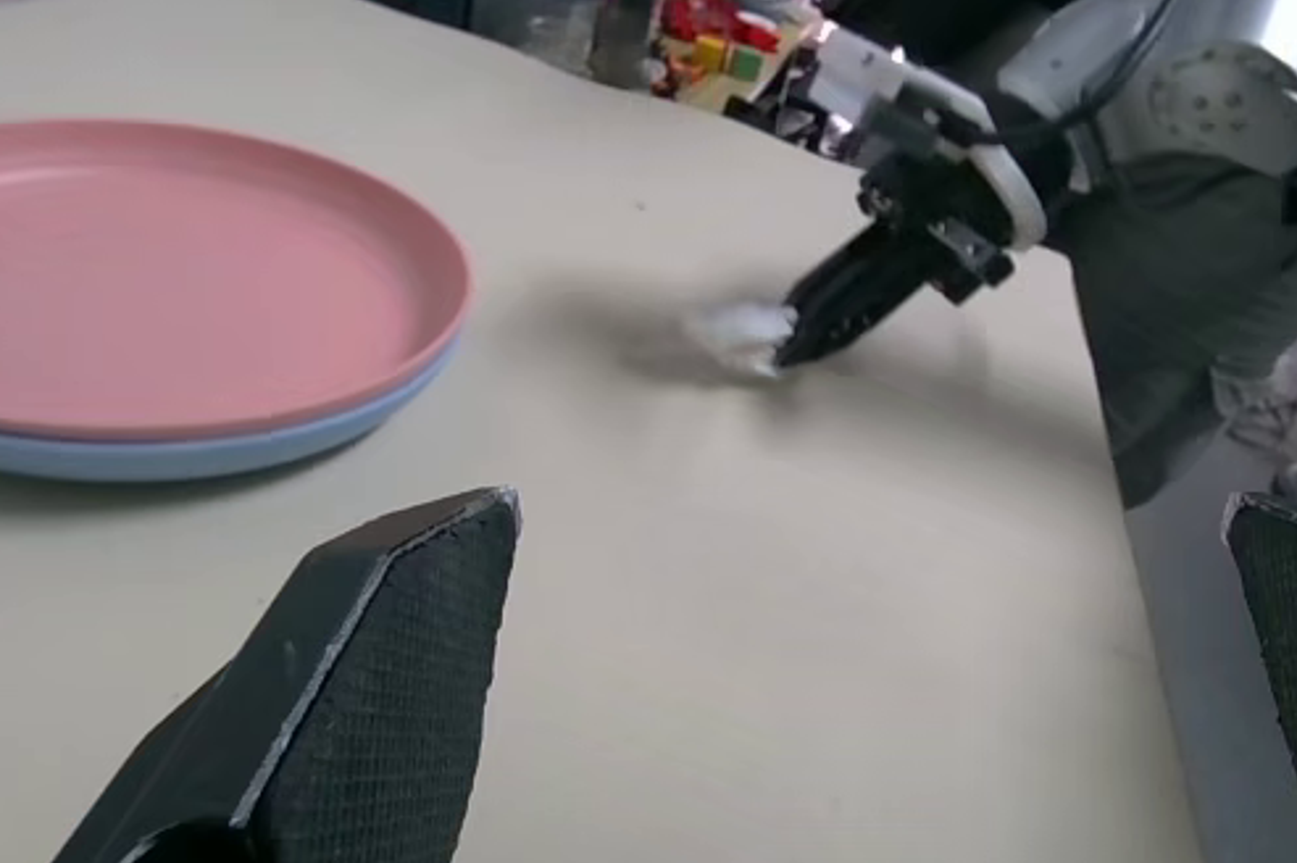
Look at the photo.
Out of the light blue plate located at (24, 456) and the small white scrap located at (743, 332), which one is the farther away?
small white scrap
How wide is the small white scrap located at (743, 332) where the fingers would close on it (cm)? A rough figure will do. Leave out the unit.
4
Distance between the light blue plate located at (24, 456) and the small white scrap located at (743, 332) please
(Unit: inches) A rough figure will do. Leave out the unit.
10
